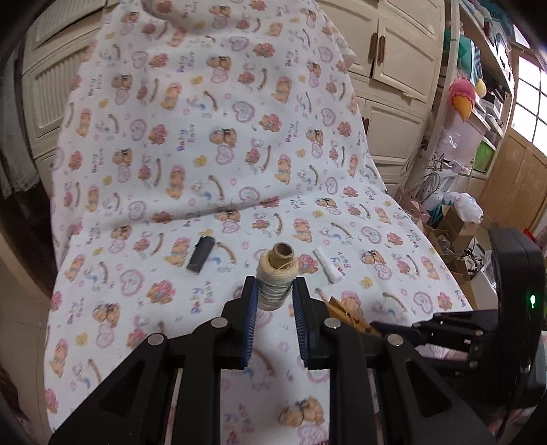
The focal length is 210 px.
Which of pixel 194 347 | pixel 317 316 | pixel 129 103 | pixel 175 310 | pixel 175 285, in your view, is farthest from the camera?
pixel 129 103

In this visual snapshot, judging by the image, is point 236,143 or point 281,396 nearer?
point 281,396

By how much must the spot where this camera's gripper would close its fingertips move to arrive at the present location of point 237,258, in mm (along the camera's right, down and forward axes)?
(-41, 0, 112)

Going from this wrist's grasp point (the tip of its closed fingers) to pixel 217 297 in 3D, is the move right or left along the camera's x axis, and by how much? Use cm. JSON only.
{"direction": "left", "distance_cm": 5.5}

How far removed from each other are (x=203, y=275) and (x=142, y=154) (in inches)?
7.89

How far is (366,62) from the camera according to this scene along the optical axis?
0.41 metres

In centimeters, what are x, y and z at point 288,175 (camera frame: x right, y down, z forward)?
(2.5, -8.3, 31.9)

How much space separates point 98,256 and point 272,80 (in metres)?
0.36

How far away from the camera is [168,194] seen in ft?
0.87

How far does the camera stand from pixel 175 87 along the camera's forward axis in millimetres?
231

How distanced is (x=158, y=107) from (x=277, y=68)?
18.9cm

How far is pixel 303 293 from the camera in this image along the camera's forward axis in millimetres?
99

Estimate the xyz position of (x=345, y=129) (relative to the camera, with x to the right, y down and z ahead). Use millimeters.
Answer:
(141, -189, 353)

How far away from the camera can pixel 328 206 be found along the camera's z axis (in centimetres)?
34.0

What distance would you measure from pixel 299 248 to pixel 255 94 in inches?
9.06

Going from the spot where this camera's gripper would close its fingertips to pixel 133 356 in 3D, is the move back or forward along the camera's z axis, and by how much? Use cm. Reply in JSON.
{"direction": "back", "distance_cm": 7.9}

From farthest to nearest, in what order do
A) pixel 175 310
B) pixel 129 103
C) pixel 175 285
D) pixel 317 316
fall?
pixel 129 103 > pixel 175 285 > pixel 175 310 > pixel 317 316

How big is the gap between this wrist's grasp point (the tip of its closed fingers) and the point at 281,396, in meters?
0.10

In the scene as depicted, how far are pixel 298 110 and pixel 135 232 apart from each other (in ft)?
1.01

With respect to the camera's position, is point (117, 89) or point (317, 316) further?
point (117, 89)

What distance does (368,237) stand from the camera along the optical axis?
0.29 meters

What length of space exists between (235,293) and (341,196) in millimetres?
265

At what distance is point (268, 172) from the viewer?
0.30 m

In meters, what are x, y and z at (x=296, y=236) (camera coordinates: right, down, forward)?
(0.032, 0.010, 0.280)

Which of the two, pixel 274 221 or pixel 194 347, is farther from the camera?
pixel 274 221

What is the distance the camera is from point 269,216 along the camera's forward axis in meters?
0.30

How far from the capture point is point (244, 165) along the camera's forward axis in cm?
28.2
